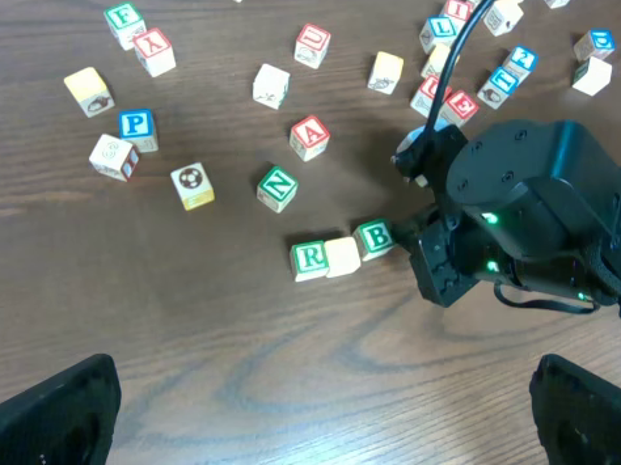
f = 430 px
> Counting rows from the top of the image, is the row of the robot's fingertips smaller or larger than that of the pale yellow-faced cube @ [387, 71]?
larger
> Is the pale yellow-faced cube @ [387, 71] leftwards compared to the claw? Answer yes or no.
no
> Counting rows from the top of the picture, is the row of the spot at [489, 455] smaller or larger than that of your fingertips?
larger
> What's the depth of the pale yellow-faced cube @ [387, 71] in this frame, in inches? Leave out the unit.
18.6
